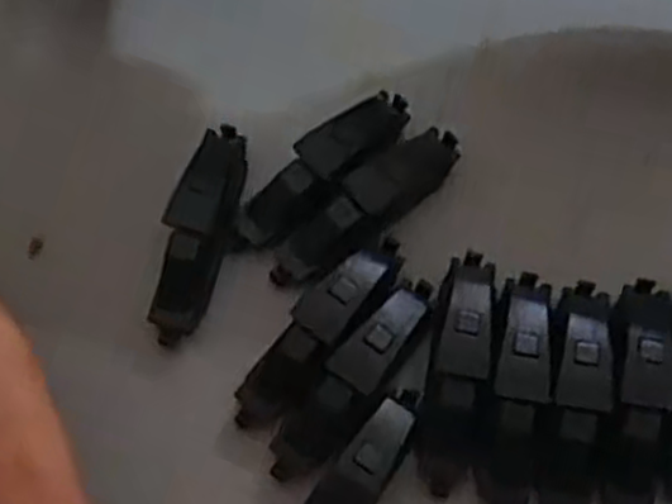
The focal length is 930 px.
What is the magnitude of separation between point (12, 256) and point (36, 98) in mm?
63

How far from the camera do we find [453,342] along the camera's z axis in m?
0.311

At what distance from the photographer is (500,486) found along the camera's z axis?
1.017ft

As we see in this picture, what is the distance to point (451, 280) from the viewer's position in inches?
12.85

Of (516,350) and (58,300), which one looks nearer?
(516,350)

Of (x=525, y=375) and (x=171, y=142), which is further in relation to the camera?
(x=171, y=142)

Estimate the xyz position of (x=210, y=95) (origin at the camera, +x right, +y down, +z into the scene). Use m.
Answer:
(-0.048, -0.060, 0.359)

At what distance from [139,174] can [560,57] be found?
0.553 feet

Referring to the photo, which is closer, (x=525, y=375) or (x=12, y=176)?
(x=525, y=375)

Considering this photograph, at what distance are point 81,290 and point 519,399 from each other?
6.41 inches

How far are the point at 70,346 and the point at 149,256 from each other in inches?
1.73

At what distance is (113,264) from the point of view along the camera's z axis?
348 mm

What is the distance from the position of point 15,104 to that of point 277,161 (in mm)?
108

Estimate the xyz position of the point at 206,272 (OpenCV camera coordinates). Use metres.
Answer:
(-0.046, 0.008, 0.334)

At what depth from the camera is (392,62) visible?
37.2 centimetres

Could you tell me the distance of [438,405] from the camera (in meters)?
0.312

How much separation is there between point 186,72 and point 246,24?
0.114ft

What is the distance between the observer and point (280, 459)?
0.317m

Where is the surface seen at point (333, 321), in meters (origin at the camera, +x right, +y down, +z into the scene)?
(-0.001, 0.023, 0.312)

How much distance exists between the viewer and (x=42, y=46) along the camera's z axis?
367 mm

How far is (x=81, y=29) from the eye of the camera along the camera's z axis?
36.8 cm
